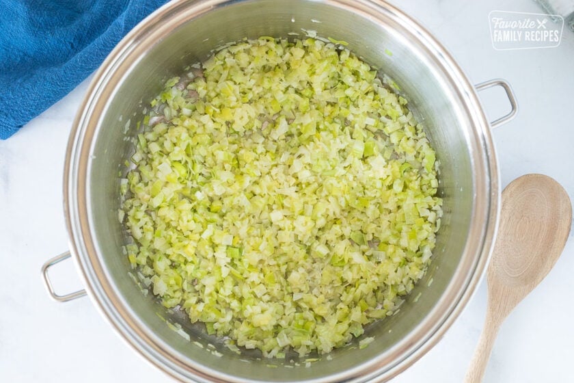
Input: Distance, the pot handle seen at (50, 283) to pixel (11, 232)? I need it in millimetres. Format: JSON
Output: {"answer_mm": 98}
Input: Depth estimate for the pot handle seen at (50, 283), please. I need it in millimetres. Format: JSON
Output: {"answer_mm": 653}
Input: Given 300 mm, is pixel (468, 126) nearer the camera than that? Format: JSON
Output: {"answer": false}
